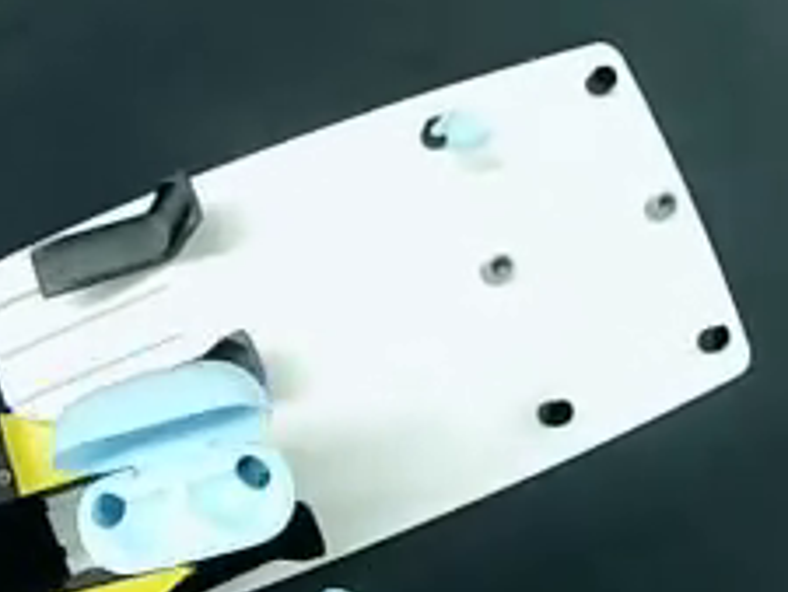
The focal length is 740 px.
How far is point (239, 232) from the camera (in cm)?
28.3
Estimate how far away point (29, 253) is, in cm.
28.1
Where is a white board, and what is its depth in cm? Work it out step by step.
Pixel: (422, 292)
Edge pixels: (287, 145), (435, 516)
Size in pixels = √((435 - 287)² + (516 - 145)²) = 399 px
Physical size ≈ 15.8 cm
Depth = focal length × physical size / size in pixels = 740 × 15.8 / 399 = 29.3 cm
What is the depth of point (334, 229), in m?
0.284
